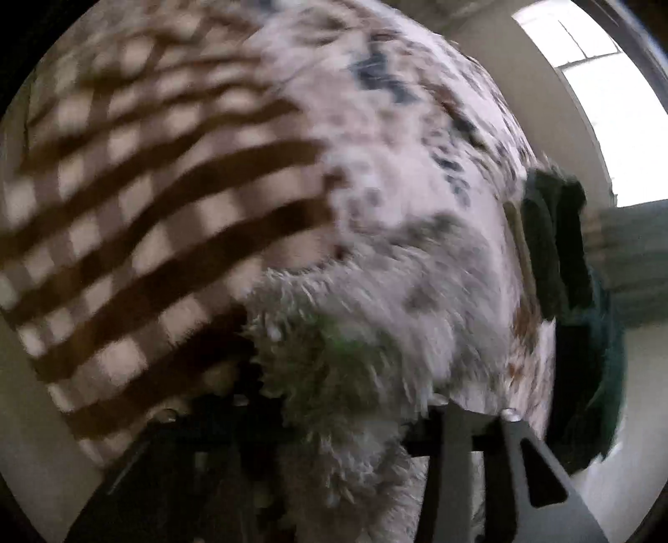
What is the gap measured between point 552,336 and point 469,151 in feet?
2.41

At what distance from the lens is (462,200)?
0.26 meters

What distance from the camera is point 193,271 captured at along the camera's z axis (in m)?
0.10

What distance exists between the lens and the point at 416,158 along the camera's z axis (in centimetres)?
20.6

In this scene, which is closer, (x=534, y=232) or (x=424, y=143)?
(x=424, y=143)

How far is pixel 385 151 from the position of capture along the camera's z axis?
0.581 feet

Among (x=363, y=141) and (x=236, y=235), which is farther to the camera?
(x=363, y=141)

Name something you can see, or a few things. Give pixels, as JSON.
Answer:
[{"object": "grey pants", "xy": [334, 355]}, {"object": "bright window", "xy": [605, 84]}]

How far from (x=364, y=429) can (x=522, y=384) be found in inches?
18.82

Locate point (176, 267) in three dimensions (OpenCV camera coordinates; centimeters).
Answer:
(-6.8, -0.6, 9.4)

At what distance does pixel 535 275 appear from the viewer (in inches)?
16.03

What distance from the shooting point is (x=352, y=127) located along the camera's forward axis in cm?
16.0

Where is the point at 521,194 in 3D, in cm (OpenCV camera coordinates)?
(37.5, -17.8, 39.6)

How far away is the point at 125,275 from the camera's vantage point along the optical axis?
79 mm

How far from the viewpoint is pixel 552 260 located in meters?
0.37

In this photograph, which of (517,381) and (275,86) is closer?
(275,86)

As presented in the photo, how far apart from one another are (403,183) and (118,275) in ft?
0.62

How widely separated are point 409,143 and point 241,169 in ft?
0.53
